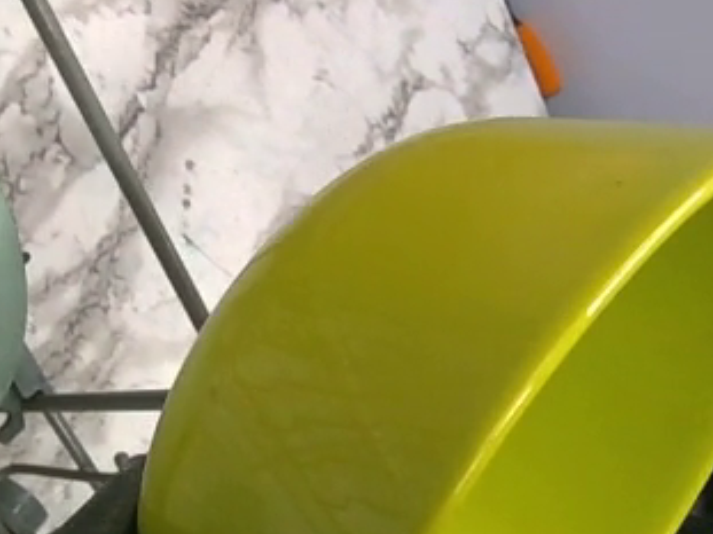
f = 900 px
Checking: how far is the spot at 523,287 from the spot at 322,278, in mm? 22
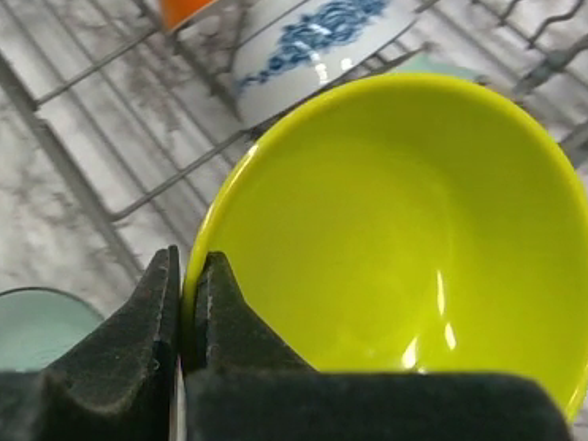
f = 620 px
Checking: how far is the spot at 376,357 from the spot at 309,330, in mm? 23
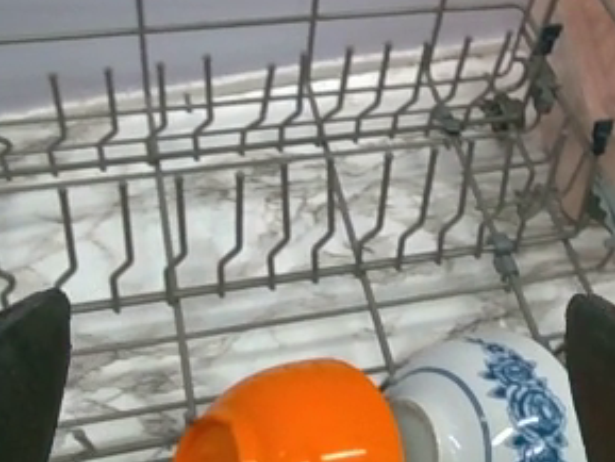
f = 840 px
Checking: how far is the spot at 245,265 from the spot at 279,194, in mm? 63
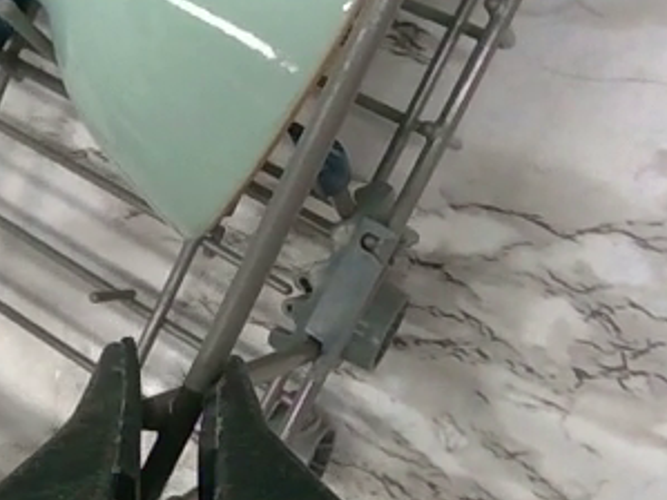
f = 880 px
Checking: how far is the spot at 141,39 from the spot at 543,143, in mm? 147
